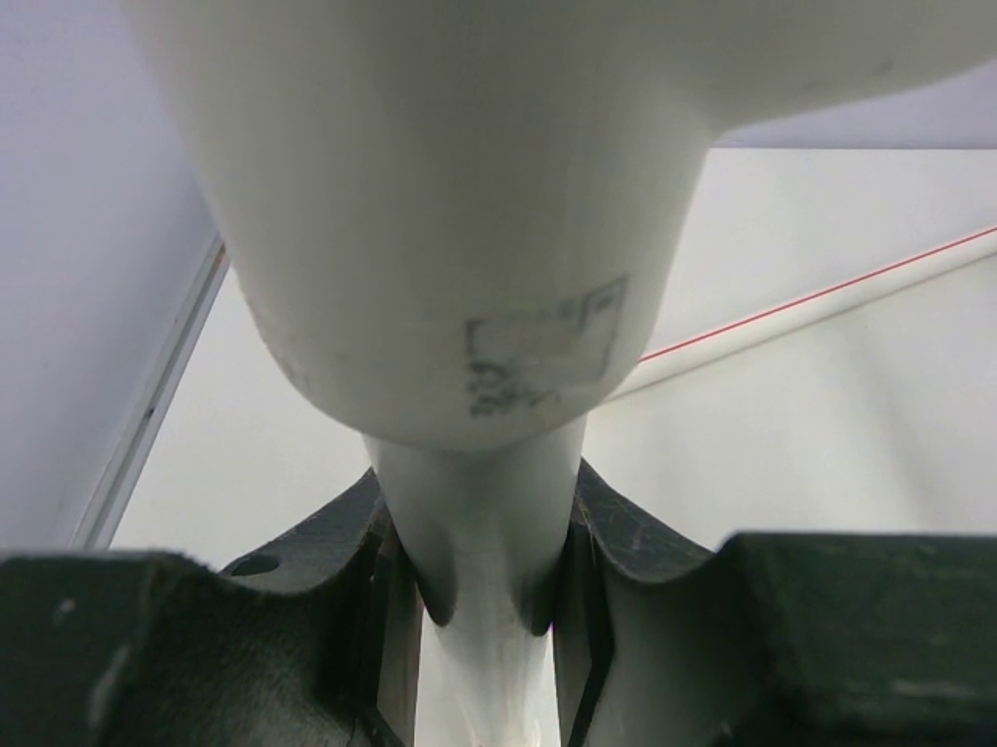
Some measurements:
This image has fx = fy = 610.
If a background remover erased everything farther away than the nearer of the elbow fitting at (452,234) and the white pipe at (486,654), would the elbow fitting at (452,234) survive?
(a) yes
(b) no
-> (a)
If the elbow fitting at (452,234) were put where the white pipe at (486,654) is and the white pipe at (486,654) where the elbow fitting at (452,234) is, would the white pipe at (486,654) be moving toward the camera?
(a) yes
(b) no
-> (a)
